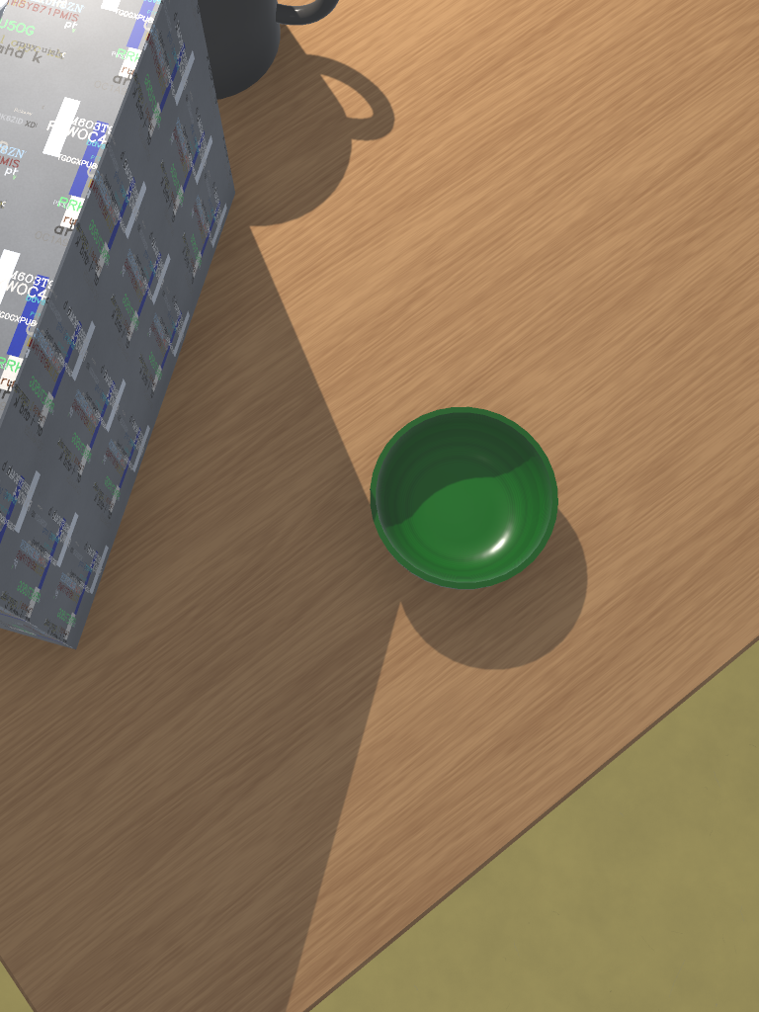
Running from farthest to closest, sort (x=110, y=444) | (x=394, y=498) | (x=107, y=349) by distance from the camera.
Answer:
(x=394, y=498), (x=110, y=444), (x=107, y=349)

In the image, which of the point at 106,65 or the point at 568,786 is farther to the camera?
the point at 568,786

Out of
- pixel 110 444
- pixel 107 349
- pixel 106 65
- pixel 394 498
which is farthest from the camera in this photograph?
pixel 394 498

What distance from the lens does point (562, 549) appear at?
0.602 metres

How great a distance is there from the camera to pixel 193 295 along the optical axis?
0.620 meters

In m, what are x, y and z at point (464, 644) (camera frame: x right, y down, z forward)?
(0.043, 0.070, 0.589)

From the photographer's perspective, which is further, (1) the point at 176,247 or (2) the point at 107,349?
(1) the point at 176,247

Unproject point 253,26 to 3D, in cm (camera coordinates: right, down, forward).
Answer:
(-6.7, -25.5, 62.5)

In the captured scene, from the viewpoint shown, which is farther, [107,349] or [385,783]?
[385,783]

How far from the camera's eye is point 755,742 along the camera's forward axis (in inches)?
49.16

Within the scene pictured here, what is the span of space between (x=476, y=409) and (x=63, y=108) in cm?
24.5

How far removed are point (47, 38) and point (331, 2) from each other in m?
0.228

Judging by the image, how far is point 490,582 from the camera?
0.567m

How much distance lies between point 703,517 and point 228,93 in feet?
1.153

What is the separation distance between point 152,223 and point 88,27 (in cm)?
9.0

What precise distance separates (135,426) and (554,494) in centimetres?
20.9

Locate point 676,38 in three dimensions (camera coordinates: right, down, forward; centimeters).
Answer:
(17.2, -27.1, 68.1)

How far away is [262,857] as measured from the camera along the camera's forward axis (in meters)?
0.561

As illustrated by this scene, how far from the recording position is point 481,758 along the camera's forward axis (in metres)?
0.575

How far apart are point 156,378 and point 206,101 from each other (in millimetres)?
136

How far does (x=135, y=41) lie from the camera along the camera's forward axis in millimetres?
451

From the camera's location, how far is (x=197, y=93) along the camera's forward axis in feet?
1.742

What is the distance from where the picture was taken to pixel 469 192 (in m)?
0.653
